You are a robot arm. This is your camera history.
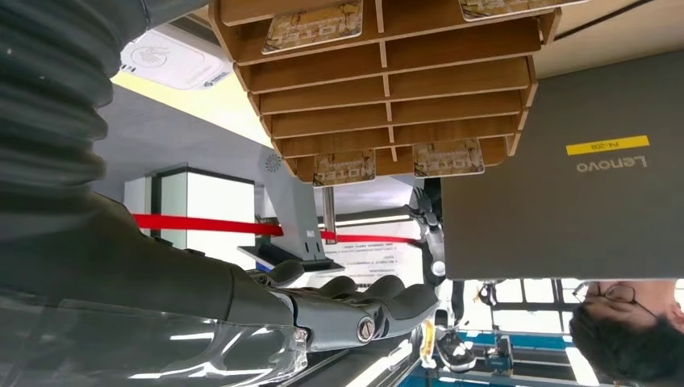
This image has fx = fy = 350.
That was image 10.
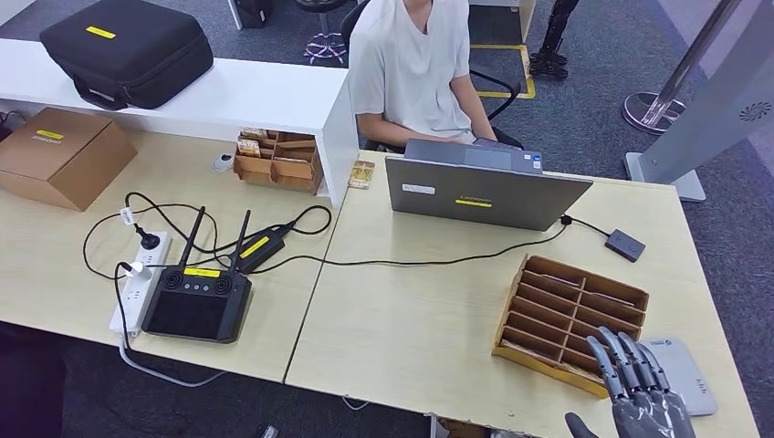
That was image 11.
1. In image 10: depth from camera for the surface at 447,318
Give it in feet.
6.4ft
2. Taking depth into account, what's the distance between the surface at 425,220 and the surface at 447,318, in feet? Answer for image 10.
1.9ft
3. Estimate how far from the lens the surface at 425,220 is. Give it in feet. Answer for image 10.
6.8ft
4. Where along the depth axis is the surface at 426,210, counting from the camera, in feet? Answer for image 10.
6.9ft
